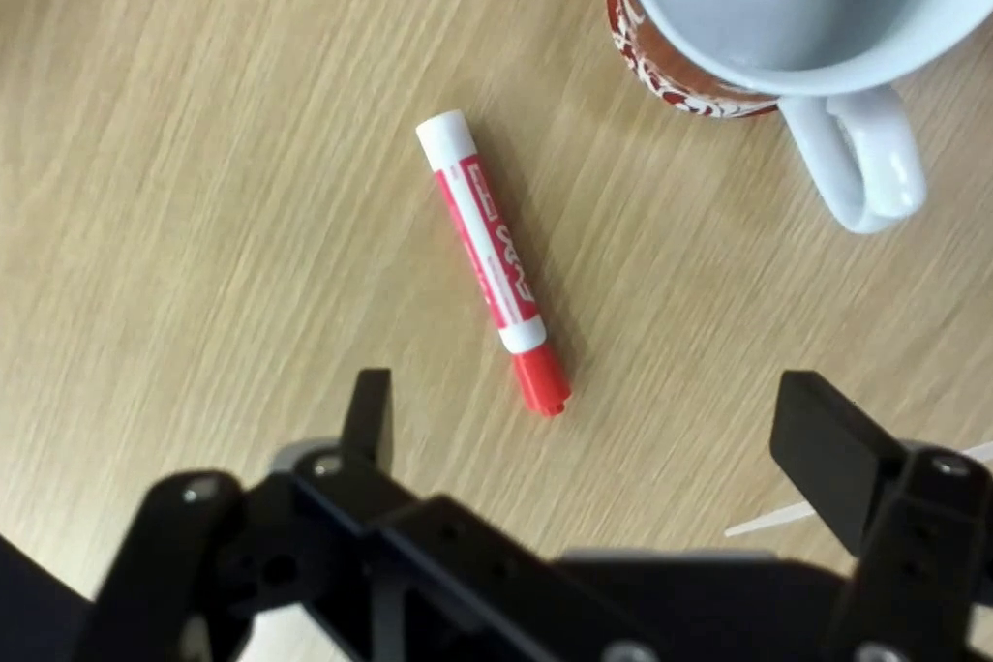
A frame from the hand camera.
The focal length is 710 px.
- What is the longest dimension of the marker? Report lengths in mm. Format: JSON
- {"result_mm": 119}
- How far from the camera would you say the marker is? Report lengths in mm. Format: JSON
- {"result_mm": 262}
- The marker less wide than 30 mm? Format: JSON
- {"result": true}
